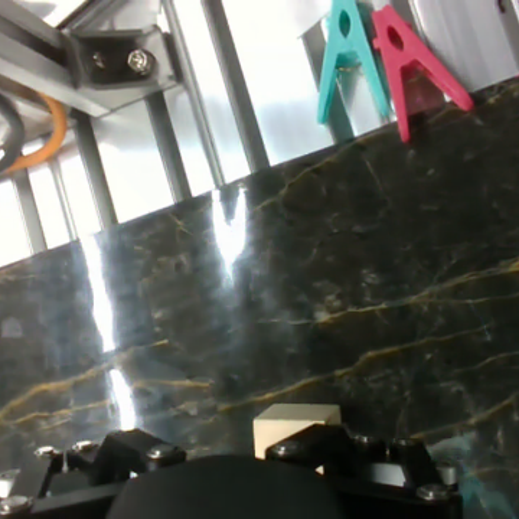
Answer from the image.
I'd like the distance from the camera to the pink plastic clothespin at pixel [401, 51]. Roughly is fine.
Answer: 28 centimeters
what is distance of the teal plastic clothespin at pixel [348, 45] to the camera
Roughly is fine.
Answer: 29 centimeters
